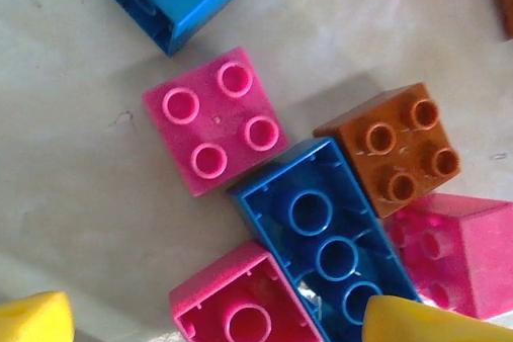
Vertical direction in the photo, the blue brick at (306, 205) to the pink brick at (240, 317): down.
As seen in the photo, from the blue brick at (306, 205) the gripper is off to the left.
